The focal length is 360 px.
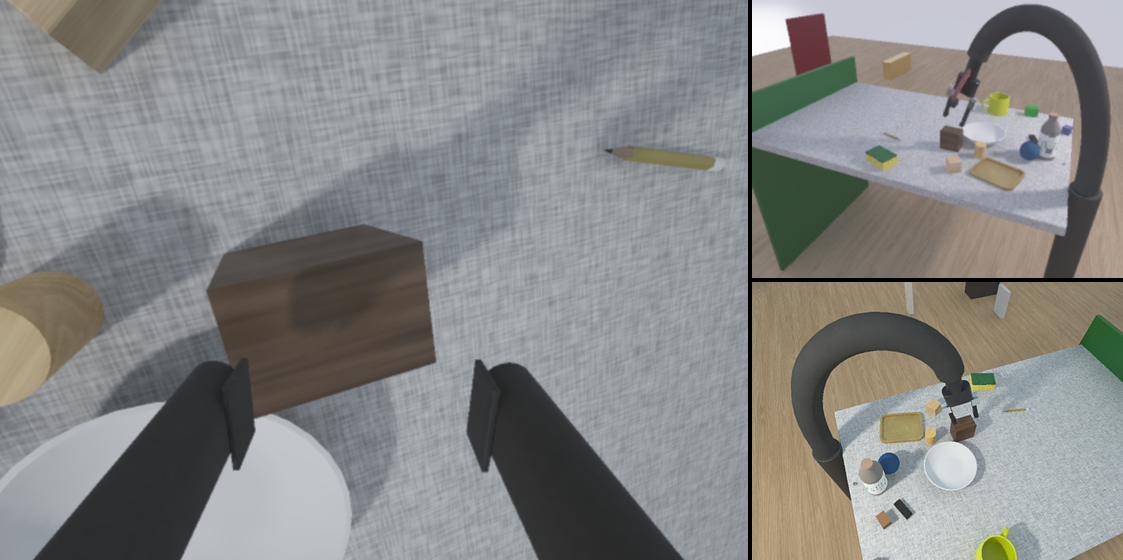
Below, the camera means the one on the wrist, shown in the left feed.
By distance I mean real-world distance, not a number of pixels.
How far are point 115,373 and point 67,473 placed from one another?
48 millimetres

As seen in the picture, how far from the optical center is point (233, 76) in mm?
157

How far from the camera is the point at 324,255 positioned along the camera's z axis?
4.99 inches

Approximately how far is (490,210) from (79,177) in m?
0.198

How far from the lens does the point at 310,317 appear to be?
118mm

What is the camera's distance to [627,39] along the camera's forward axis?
21.3 centimetres

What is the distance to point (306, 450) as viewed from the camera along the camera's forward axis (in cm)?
18.3

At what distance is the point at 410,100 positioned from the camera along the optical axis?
183 mm

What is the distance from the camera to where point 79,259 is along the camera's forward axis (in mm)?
153

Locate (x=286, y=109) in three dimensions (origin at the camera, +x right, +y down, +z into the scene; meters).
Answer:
(-0.040, -0.077, 0.166)

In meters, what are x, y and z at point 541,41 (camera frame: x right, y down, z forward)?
(0.086, -0.124, 0.197)

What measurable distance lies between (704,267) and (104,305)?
1.262 feet

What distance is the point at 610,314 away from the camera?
0.851ft

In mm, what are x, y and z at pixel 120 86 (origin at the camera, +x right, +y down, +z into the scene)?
(-102, -77, 145)

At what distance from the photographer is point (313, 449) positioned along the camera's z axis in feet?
0.576

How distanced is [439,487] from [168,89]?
0.908 ft
